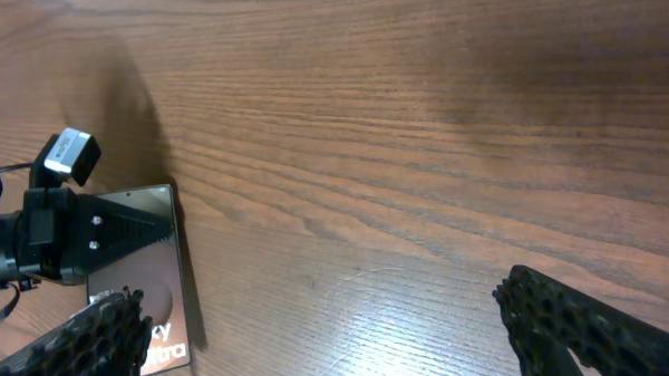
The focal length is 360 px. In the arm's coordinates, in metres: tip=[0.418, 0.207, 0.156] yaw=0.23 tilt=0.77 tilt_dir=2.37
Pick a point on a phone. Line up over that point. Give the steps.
Phone: pixel (147, 270)
Spot straight below the gripper: (425, 277)
Error right in the image ≈ -0.235 m
Error up in the image ≈ -0.002 m
Image right, in the arm's axes = (cos(yaw), sin(yaw)) = (cos(0.23), sin(0.23)) = (0.974, 0.228)
Image up, in the arm's axes = (-sin(yaw), cos(yaw)) = (-0.228, 0.974)
Move = error right × image right + error up × image up = -0.235 × (0.974, 0.228) + (-0.002) × (-0.228, 0.974) = (-0.228, -0.056) m
Target = tip + move = (0.418, 0.207) + (-0.228, -0.056) = (0.190, 0.151) m
Length of the move = √((-0.228)² + (-0.056)²) = 0.235 m
Lined up to begin with (within 0.02 m)? 0.235 ≥ 0.02, so no
